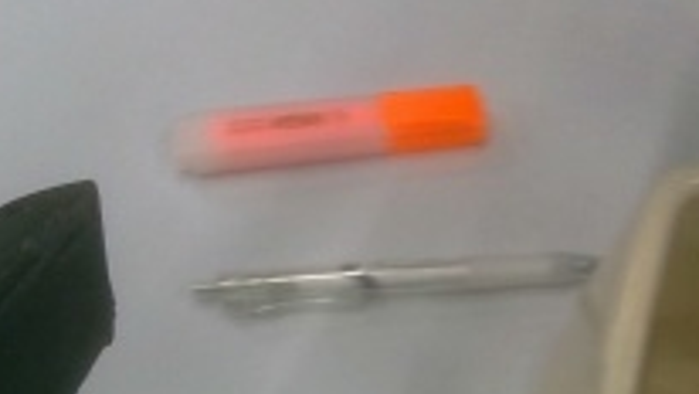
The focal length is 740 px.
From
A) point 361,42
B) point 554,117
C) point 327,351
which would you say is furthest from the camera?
point 361,42

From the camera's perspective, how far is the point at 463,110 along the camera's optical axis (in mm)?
284

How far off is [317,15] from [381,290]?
0.134 m

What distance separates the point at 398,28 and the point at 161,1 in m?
0.108

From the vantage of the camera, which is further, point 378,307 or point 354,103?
point 354,103

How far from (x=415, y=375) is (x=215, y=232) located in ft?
0.291

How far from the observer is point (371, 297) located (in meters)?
0.260

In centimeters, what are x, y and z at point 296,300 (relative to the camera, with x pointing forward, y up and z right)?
(25.8, -3.6, -1.8)

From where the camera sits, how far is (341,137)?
0.910ft

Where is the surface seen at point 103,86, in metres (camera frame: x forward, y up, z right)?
(0.306, 0.046, -0.103)

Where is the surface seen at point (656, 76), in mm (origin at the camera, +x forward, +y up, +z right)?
(309, 51, 131)

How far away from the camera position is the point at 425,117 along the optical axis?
0.922 ft

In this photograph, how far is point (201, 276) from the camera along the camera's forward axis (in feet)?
0.863

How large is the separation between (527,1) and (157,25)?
0.167 m

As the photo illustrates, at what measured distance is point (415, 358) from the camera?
9.78 inches

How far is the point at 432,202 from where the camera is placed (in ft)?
0.913

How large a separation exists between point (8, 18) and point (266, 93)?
0.125m

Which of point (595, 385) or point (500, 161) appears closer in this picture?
point (595, 385)

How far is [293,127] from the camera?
0.911 feet

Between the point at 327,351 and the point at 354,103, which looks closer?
the point at 327,351

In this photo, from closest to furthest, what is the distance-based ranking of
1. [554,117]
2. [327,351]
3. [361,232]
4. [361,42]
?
1. [327,351]
2. [361,232]
3. [554,117]
4. [361,42]

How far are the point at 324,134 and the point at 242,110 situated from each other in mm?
34

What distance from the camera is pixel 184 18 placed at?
1.066ft
